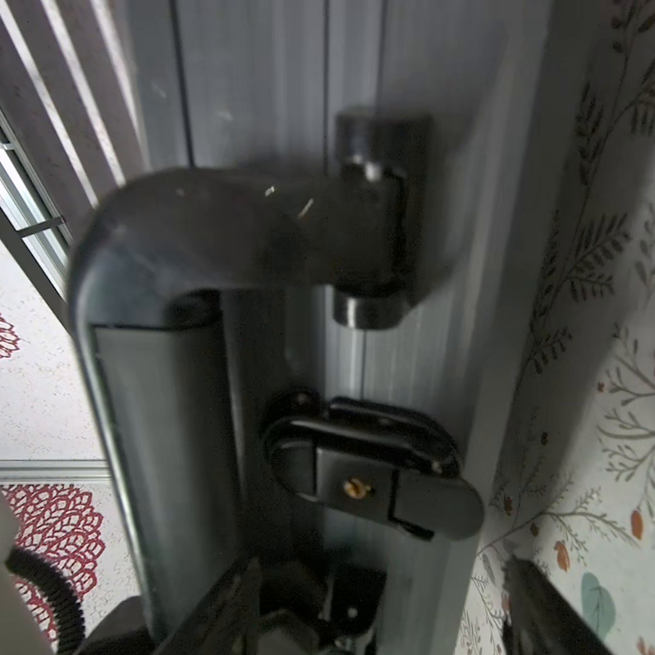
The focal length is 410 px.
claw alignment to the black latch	4 mm to the left, 22 mm up.
